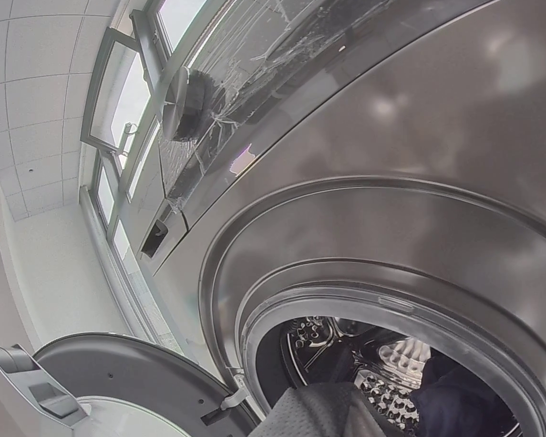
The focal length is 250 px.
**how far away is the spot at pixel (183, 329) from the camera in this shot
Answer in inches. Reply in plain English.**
The estimated depth of the spot at pixel (183, 329) from the camera is 14.5 inches.

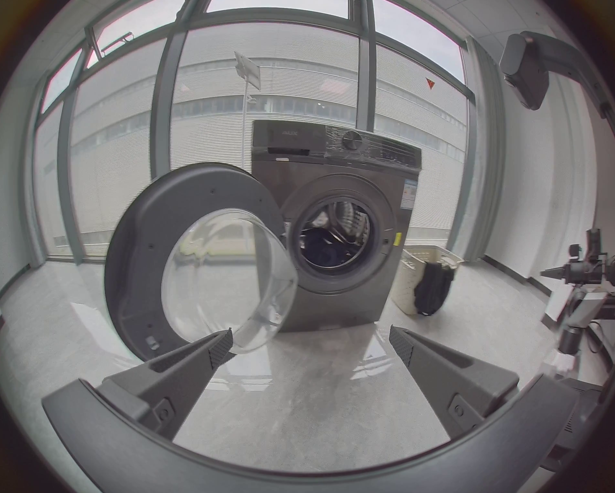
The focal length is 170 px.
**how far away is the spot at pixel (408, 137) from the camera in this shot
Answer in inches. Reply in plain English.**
The estimated depth of the spot at pixel (408, 137) from the camera is 46.4 inches.

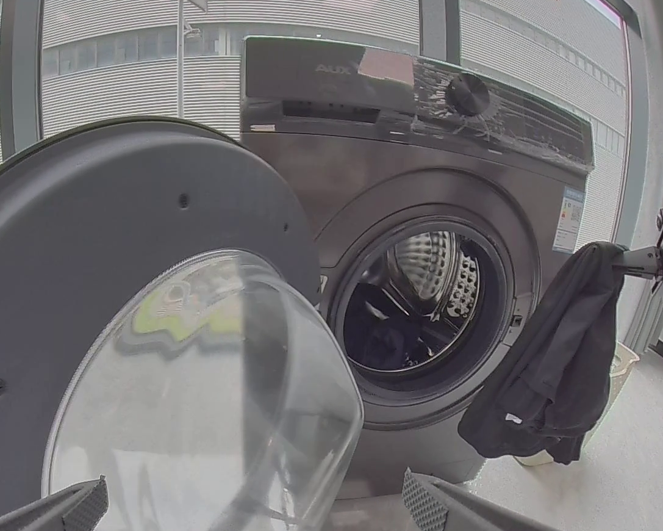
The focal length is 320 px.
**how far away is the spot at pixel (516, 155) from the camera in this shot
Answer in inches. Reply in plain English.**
The estimated depth of the spot at pixel (516, 155) from the camera is 17.8 inches.

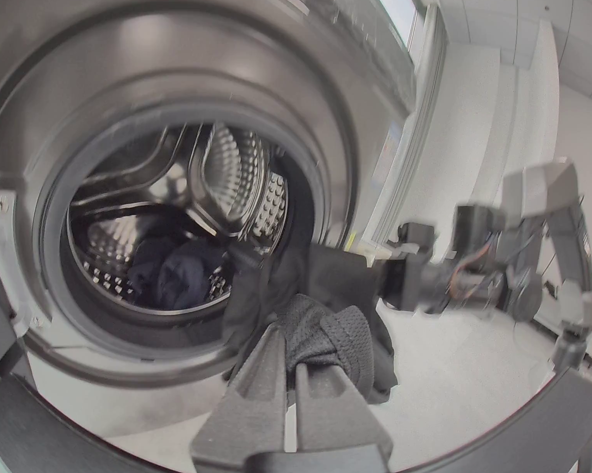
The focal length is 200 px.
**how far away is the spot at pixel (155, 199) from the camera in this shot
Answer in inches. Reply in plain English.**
The estimated depth of the spot at pixel (155, 199) from the camera is 14.2 inches.

